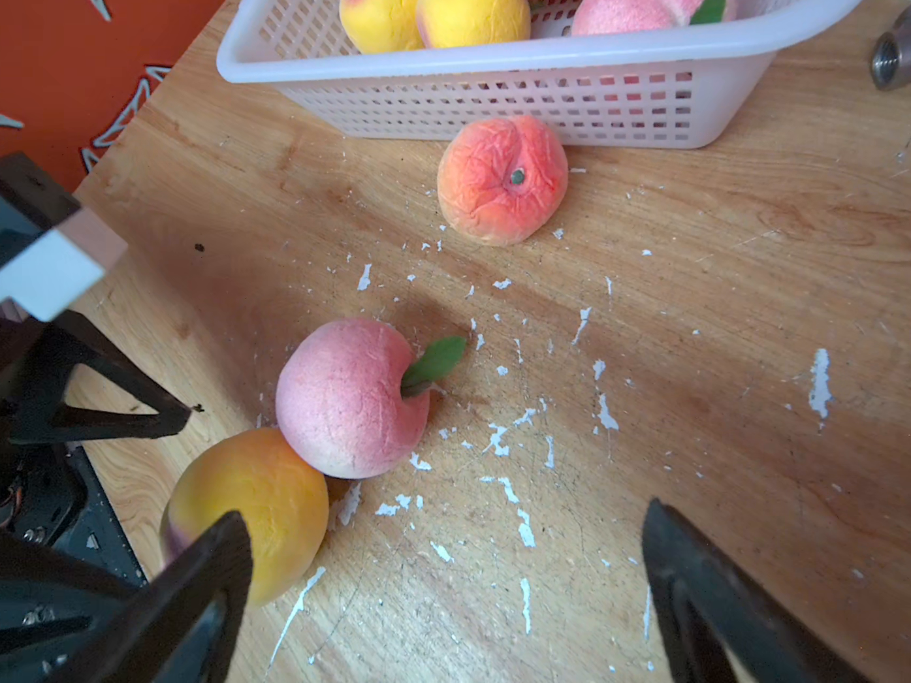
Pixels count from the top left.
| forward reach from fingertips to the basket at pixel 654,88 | 15.3 centimetres |
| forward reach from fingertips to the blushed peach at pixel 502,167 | 16.1 centimetres |
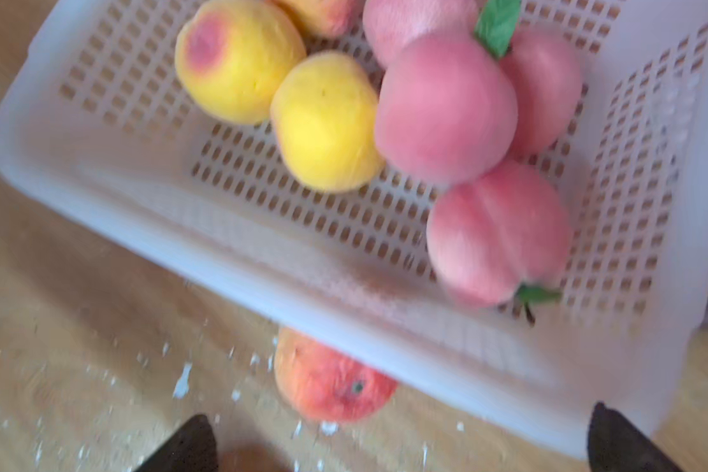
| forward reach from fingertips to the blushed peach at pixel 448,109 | 13.3 centimetres |
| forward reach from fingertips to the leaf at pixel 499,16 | 15.7 centimetres |
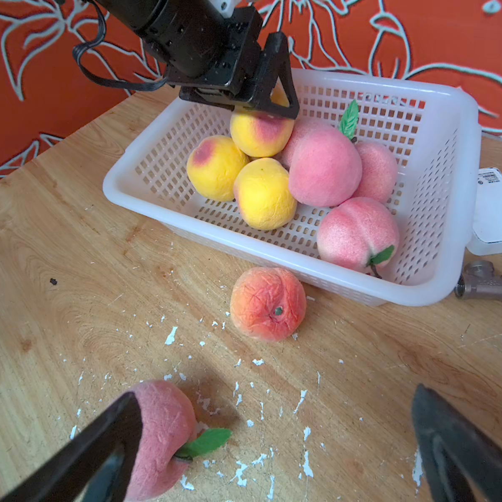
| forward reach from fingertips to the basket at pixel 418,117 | 31.3 centimetres |
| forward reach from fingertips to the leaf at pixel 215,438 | 7.7 centimetres |
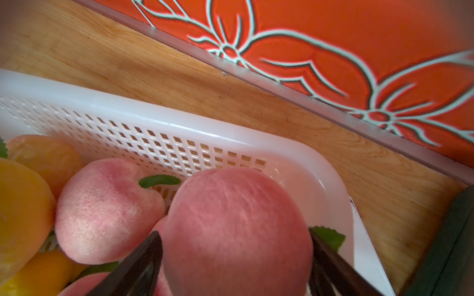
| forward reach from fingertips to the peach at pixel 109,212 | 2.4 centimetres |
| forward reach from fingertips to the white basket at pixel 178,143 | 5.1 centimetres |
